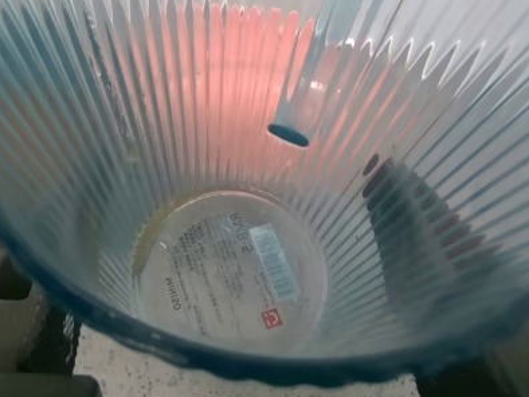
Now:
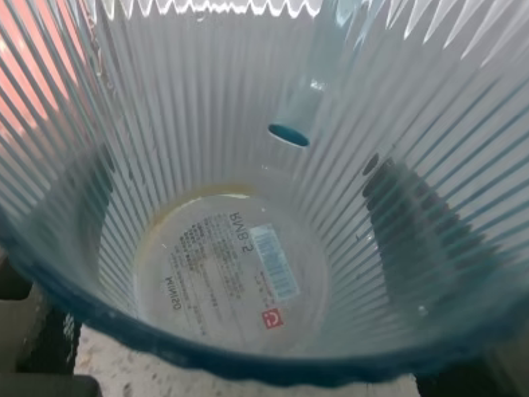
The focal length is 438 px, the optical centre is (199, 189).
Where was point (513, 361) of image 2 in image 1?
on the gripper
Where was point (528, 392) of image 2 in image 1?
on the gripper
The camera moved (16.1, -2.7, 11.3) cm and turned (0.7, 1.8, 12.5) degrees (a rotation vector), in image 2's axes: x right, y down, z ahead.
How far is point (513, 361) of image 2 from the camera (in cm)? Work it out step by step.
Match in image 1: it moves with the camera, so can't triangulate
Depth ~ 7.0 cm
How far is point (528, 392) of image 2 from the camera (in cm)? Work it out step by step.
Match in image 1: it moves with the camera, so can't triangulate
Depth ~ 6.6 cm
